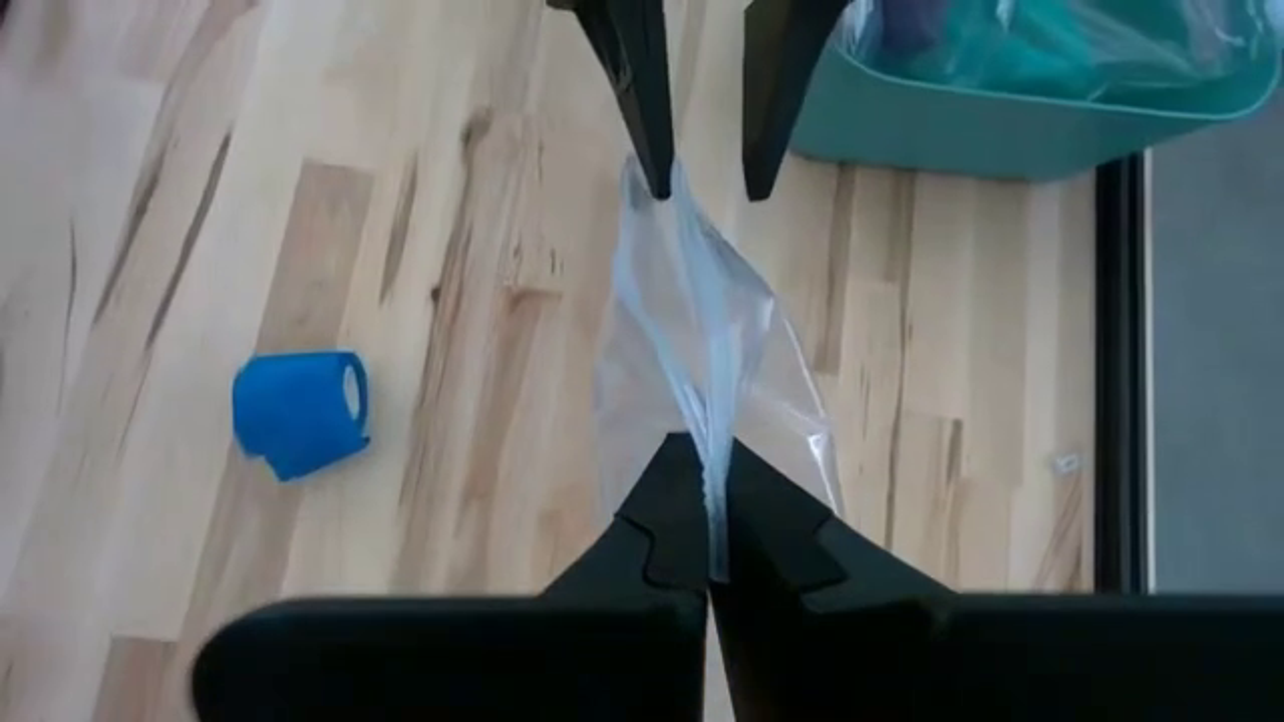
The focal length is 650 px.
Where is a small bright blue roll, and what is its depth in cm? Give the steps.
Location: (295, 424)
Edges: (298, 354), (302, 474)
Span in the image = √((302 - 298)² + (474 - 354)²) = 120 px
True span ≈ 6.4 cm
Depth = focal length × true span / span in the image = 650 × 6.4 / 120 = 34.7 cm
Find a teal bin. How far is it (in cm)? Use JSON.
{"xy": [879, 119], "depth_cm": 37.0}
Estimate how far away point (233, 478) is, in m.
0.362
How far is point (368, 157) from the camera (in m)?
0.406
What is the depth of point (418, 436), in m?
0.380
